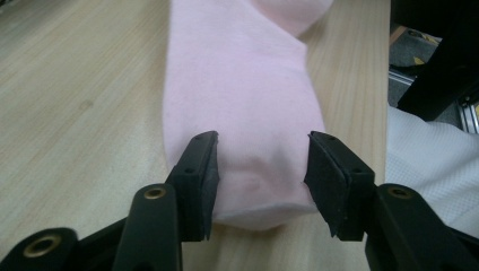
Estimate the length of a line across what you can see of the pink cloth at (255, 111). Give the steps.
Real span ≈ 7.8 cm
Edge pixels: (163, 106), (321, 116)
Span in pixels = √((321 - 163)² + (116 - 106)²) = 158 px
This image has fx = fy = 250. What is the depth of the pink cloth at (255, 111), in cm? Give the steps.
Distance from the camera = focal length × real span / span in pixels = 250 × 7.8 / 158 = 12.3 cm
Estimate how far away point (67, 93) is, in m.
0.12
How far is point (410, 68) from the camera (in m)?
1.11
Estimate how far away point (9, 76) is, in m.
0.12
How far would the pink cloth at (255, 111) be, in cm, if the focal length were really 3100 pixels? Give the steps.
Distance from the camera = focal length × real span / span in pixels = 3100 × 7.8 / 158 = 153.0 cm
